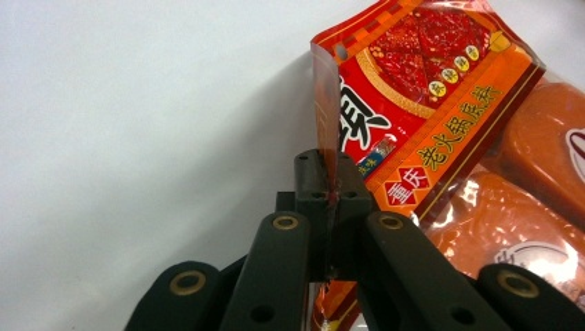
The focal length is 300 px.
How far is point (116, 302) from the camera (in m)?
0.102
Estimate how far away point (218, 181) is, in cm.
12.4
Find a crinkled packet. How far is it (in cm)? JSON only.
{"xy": [427, 72], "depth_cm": 14.4}
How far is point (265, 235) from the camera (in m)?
0.066
